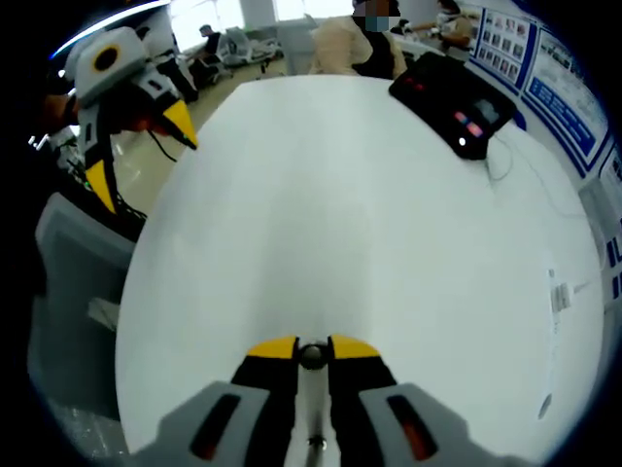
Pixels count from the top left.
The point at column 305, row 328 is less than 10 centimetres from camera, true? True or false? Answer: False.
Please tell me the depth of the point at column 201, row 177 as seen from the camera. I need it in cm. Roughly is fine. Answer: Approximately 23 centimetres.
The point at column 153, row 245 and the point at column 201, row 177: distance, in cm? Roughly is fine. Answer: Approximately 11 centimetres.
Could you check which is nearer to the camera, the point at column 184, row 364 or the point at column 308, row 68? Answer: The point at column 184, row 364.
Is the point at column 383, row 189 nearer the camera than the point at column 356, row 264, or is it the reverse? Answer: The point at column 356, row 264.
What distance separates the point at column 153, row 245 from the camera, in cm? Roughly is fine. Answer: Approximately 19 centimetres.
